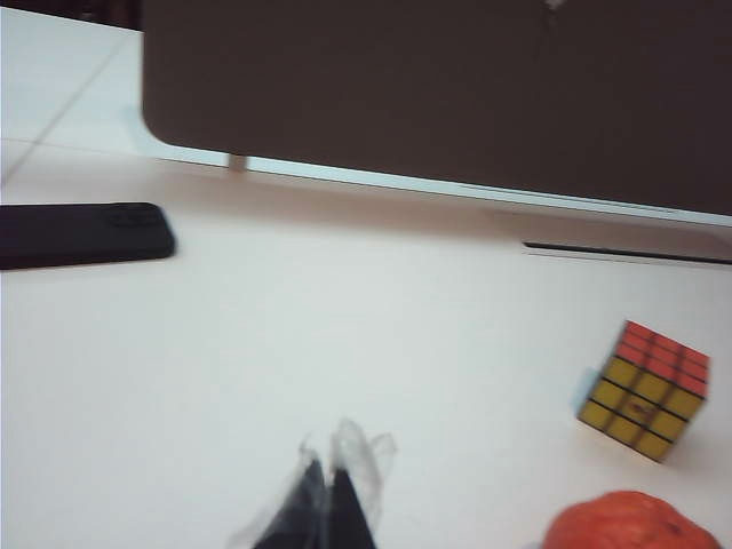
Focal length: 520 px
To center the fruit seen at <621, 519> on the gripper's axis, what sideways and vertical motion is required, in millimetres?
105 mm right, 104 mm down
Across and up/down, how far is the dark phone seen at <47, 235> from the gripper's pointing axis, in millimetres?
232 mm left, 79 mm down
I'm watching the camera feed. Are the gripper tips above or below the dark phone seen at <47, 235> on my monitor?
below
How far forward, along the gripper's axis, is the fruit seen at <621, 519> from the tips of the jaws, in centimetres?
~6.9 cm
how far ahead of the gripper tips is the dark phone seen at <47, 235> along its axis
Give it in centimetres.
~28.0 cm
